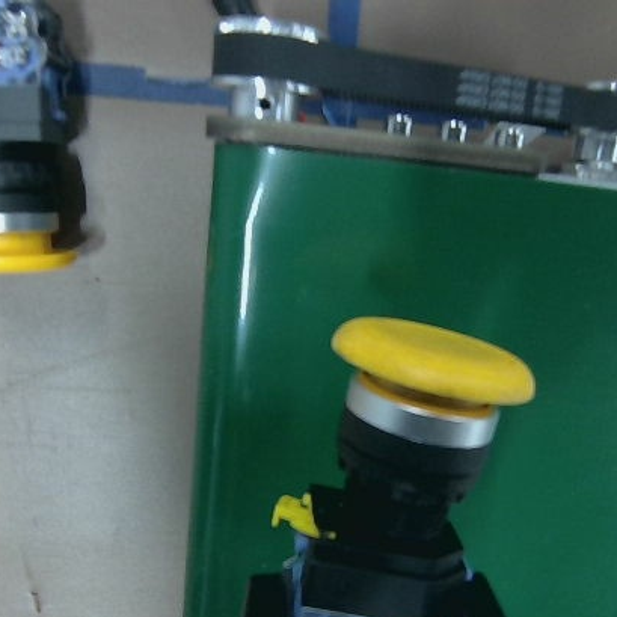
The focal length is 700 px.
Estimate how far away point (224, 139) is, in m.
0.165
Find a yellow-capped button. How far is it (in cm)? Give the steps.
Location: (418, 358)
Edges: (334, 338), (534, 386)
Size in pixels = sqrt((534 - 334)**2 + (386 - 338)**2) = 206 px
True size ~ 3.9 cm
Depth = focal length * true size / size in pixels = 700 * 3.9 / 206 = 13.3 cm
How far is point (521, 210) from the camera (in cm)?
17.4
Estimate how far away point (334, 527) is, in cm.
13.5
